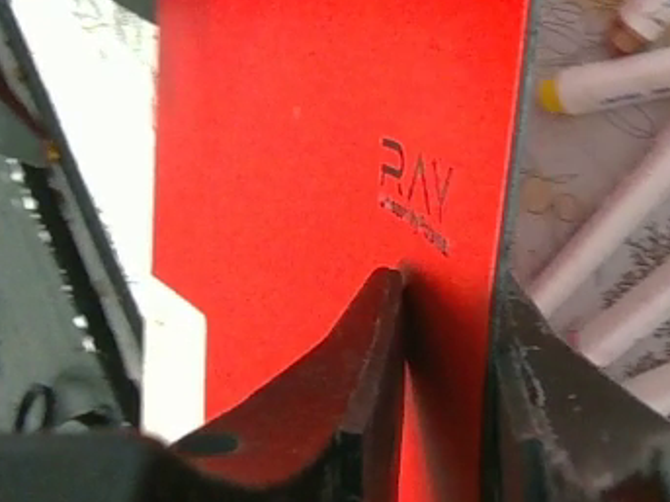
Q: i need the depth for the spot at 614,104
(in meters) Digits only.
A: 0.225
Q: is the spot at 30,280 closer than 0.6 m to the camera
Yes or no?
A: Yes.
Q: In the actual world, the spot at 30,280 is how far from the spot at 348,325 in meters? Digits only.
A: 0.308
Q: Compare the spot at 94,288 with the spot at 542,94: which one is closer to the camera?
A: spot at 542,94
